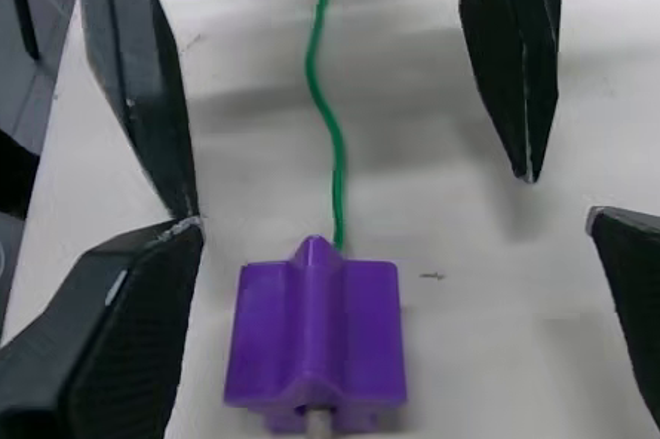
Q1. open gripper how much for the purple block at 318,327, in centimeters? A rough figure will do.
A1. ~3 cm

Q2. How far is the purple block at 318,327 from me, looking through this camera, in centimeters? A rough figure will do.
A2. ~10 cm

